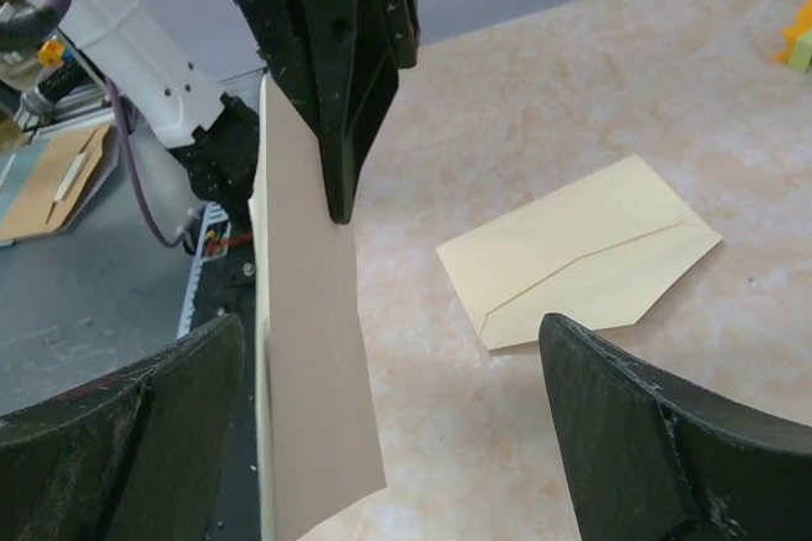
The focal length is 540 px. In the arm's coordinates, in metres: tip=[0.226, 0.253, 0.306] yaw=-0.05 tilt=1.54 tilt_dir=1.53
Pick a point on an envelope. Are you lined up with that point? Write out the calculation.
Envelope: at (586, 254)
Where the gripper would land, going straight down: (502, 534)
Gap right in the picture ≈ 0.099 m
Gap up in the picture ≈ 0.220 m
Picture right, in the arm's axes = (cos(yaw), sin(yaw)) = (cos(-0.05), sin(-0.05)) = (0.999, -0.050)
Picture up, in the arm's axes = (-sin(yaw), cos(yaw)) = (0.050, 0.999)
Move = gap right · picture right + gap up · picture up = 0.099 · (0.999, -0.050) + 0.220 · (0.050, 0.999) = (0.110, 0.215) m
Goal = tip + move = (0.226, 0.253) + (0.110, 0.215) = (0.336, 0.468) m
Length of the move = √(0.110² + 0.215²) = 0.242 m
Lined up (within 0.02 m)? 0.242 ≥ 0.02, so no
